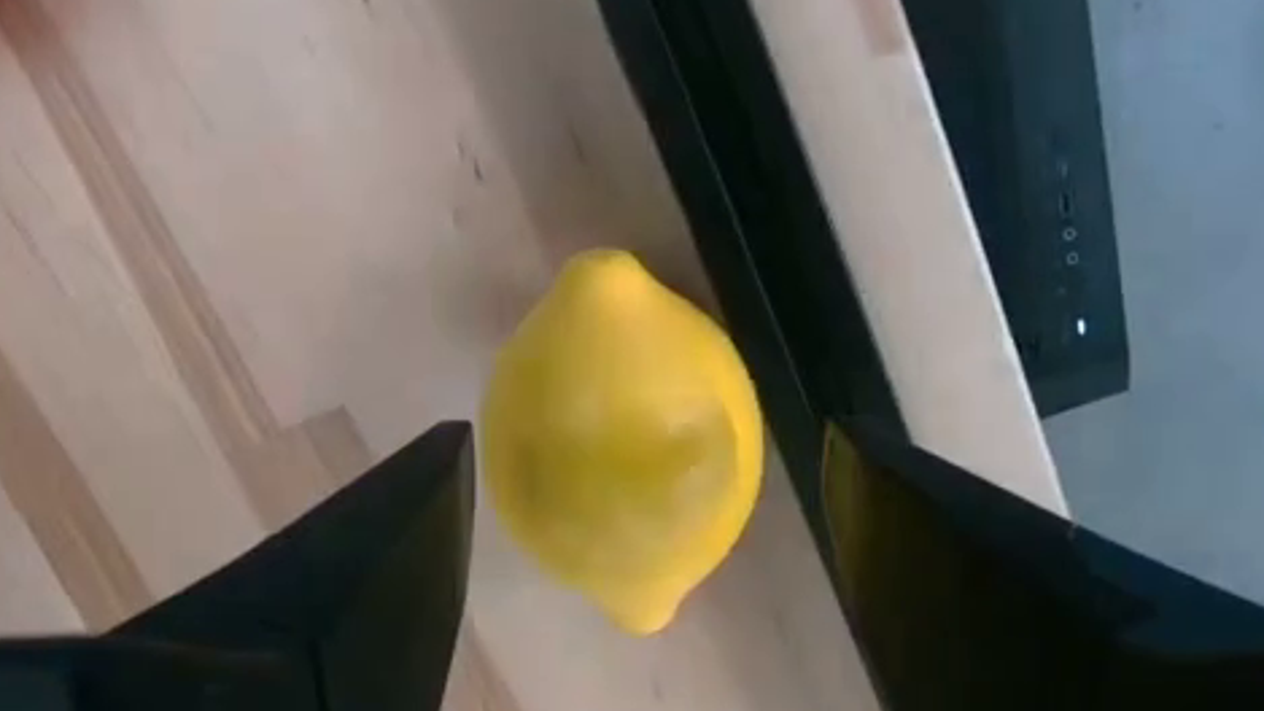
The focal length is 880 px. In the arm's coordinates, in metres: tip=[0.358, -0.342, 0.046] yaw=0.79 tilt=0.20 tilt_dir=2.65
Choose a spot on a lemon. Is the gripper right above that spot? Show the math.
Lemon: at (623, 426)
Where the gripper would land: (651, 432)
Gap right in the image: about -0.004 m
Gap up in the image: about 0.001 m
Image right, in the arm's axes = (cos(yaw), sin(yaw)) = (cos(0.79), sin(0.79)) = (0.704, 0.710)
Image up, in the arm's axes = (-sin(yaw), cos(yaw)) = (-0.710, 0.704)
Move = gap right * image right + gap up * image up = -0.004 * (0.704, 0.710) + 0.001 * (-0.710, 0.704) = (-0.004, -0.002) m
New position = tip + move = (0.358, -0.342) + (-0.004, -0.002) = (0.354, -0.344) m
Length of the move = sqrt((-0.004)^2 + (-0.002)^2) = 0.004 m
Lined up (within 0.02 m)? 0.004 < 0.02, so yes
